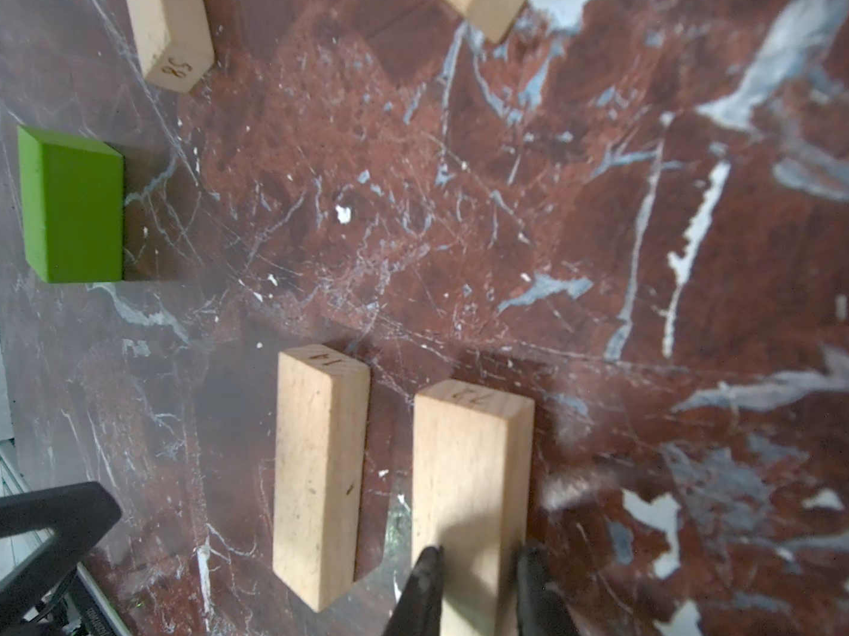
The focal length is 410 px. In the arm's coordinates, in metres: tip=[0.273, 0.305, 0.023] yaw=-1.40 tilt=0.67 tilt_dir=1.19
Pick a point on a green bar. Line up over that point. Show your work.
Green bar: pixel (72, 204)
Spot straight below the gripper: (469, 565)
Error right in the picture ~ -0.211 m
Error up in the picture ~ 0.093 m
Picture right, in the arm's axes = (cos(yaw), sin(yaw)) = (cos(-1.40), sin(-1.40)) = (0.170, -0.985)
Picture up, in the arm's axes = (-sin(yaw), cos(yaw)) = (0.985, 0.170)
Move = error right * picture right + error up * picture up = -0.211 * (0.170, -0.985) + 0.093 * (0.985, 0.170) = (0.056, 0.224) m
Target = tip + move = (0.273, 0.305) + (0.056, 0.224) = (0.329, 0.529) m
Length of the move = sqrt(0.056**2 + 0.224**2) = 0.231 m
Lined up already (within 0.02 m)? 0.231 >= 0.02, so no
